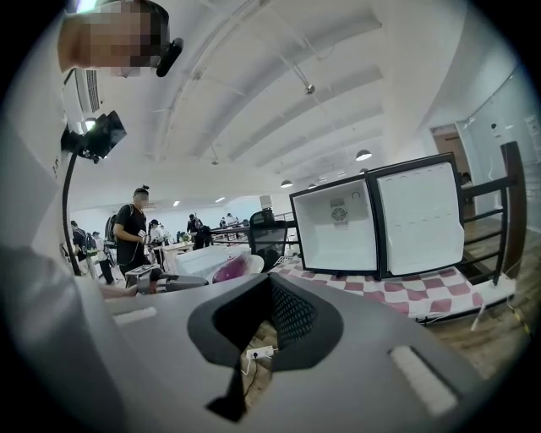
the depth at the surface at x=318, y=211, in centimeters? 88.6 cm
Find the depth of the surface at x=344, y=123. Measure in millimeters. 3435 mm
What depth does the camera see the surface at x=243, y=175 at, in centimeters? 522.4 cm
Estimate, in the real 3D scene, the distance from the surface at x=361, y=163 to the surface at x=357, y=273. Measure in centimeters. 597.0 cm
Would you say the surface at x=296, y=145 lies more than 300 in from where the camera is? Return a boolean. False
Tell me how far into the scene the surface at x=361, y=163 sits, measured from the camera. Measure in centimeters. 470.9 cm
